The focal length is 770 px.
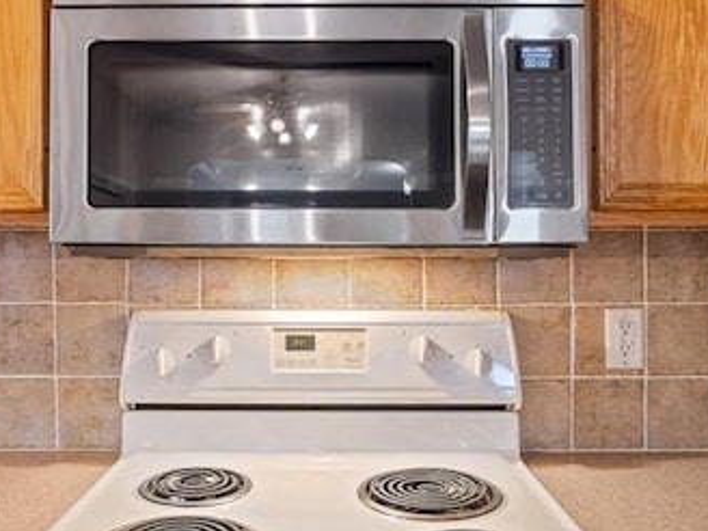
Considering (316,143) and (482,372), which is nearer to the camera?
(316,143)

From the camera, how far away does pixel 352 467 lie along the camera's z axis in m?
1.43

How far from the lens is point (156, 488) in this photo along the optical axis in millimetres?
1290

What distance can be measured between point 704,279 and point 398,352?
645 millimetres

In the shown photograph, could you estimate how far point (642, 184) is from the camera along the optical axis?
50.0 inches

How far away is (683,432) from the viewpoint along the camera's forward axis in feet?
5.23

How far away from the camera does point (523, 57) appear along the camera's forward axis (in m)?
1.19

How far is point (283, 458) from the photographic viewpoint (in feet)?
4.77

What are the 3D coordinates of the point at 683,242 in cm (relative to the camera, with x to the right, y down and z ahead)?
(66, -5, 159)

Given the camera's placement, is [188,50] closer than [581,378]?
Yes

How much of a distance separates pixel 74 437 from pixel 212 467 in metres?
0.34

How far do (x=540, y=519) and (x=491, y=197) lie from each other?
0.50m

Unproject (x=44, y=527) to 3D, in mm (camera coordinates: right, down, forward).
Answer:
(-469, 397, 1148)

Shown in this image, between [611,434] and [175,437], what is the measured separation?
87cm

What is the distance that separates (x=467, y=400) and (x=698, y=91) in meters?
0.67

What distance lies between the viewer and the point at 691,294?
159 centimetres

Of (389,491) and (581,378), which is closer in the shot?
(389,491)

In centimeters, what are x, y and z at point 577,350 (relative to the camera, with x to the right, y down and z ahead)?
(45, 17, 159)

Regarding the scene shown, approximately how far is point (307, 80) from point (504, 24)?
1.02 feet

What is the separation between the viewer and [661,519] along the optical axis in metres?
1.22

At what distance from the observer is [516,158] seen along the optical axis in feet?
3.89
